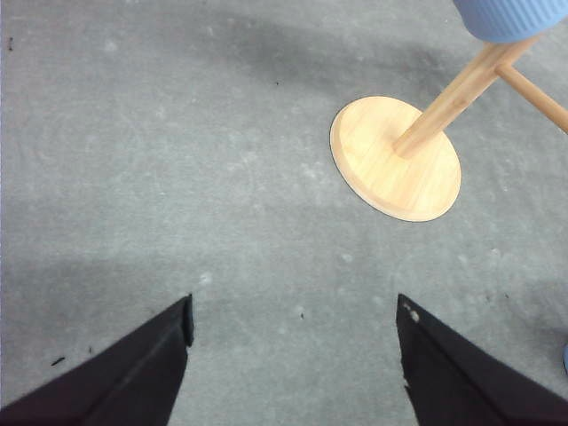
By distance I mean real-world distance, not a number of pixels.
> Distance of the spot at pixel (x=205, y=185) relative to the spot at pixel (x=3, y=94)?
17.0 centimetres
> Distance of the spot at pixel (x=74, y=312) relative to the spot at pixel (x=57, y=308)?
1.1 centimetres
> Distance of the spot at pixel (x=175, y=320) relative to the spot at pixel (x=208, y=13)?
41.5 centimetres
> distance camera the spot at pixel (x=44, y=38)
35.3 centimetres
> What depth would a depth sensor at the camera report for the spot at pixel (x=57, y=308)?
26.2 centimetres
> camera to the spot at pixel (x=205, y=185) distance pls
34.1 centimetres
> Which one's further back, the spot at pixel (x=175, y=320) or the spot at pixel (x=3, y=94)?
The spot at pixel (x=3, y=94)
